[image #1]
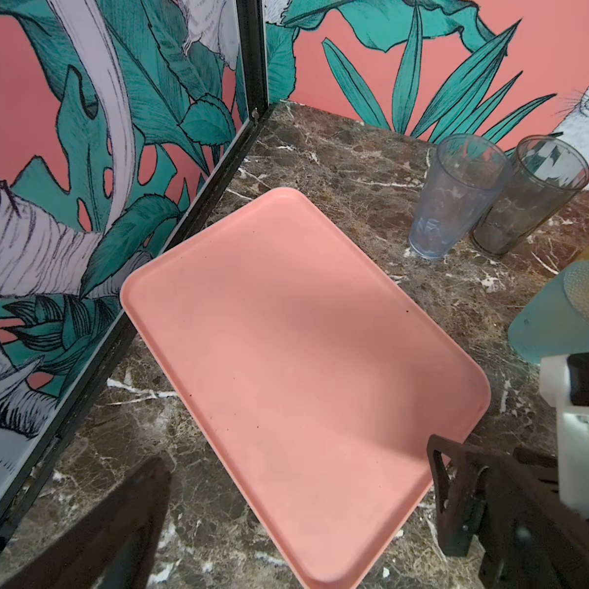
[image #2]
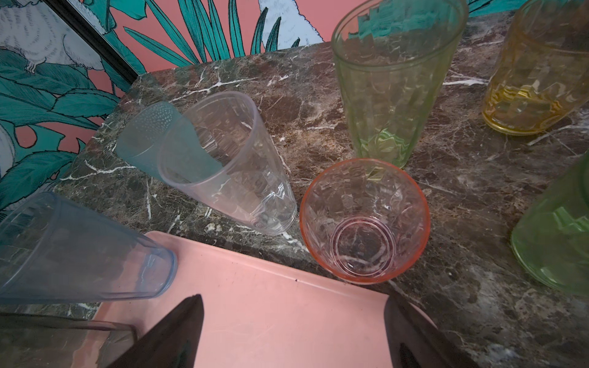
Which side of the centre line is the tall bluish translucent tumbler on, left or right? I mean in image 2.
Left
